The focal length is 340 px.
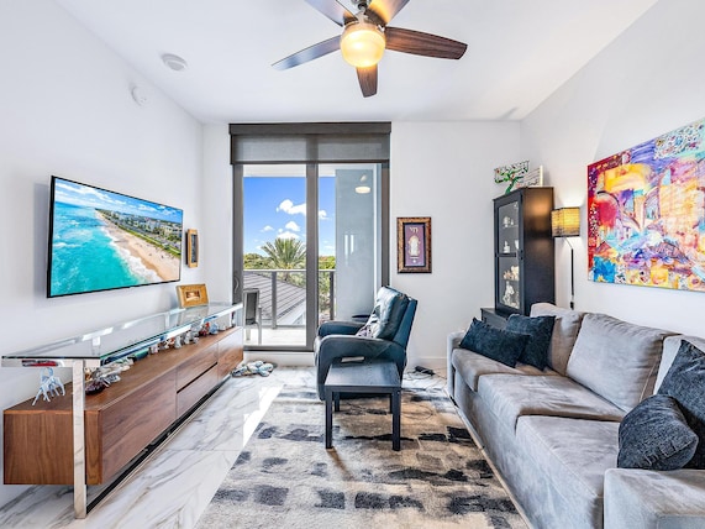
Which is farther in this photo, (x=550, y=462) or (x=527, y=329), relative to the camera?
(x=527, y=329)

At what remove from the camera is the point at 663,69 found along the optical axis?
2.09 metres

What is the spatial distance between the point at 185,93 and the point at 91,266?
6.26ft

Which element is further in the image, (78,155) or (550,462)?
(78,155)

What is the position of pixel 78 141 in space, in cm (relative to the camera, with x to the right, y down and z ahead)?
(-178, -80, 222)

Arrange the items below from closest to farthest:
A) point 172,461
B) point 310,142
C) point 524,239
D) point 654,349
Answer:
point 654,349 → point 172,461 → point 524,239 → point 310,142

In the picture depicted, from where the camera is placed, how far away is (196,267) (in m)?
3.83

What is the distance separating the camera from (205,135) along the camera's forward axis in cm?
398

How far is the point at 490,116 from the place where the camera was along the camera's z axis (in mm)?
3786

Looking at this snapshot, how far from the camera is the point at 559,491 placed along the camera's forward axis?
1351 millimetres

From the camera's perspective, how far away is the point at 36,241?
75.8 inches

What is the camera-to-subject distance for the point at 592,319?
88.6 inches

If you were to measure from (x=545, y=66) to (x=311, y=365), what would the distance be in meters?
3.67

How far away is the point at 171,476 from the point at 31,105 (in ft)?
7.36

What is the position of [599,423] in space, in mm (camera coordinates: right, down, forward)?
(1200, 771, 1663)

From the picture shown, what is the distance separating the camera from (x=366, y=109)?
3.56m

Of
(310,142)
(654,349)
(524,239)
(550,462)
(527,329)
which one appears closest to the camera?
(550,462)

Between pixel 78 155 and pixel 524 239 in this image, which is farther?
pixel 524 239

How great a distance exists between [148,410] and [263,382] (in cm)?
145

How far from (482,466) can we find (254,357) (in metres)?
2.75

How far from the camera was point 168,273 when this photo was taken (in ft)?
10.3

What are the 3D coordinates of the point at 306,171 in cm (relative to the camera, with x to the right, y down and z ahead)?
(-55, -111, 407)

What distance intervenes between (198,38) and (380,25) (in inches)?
55.4
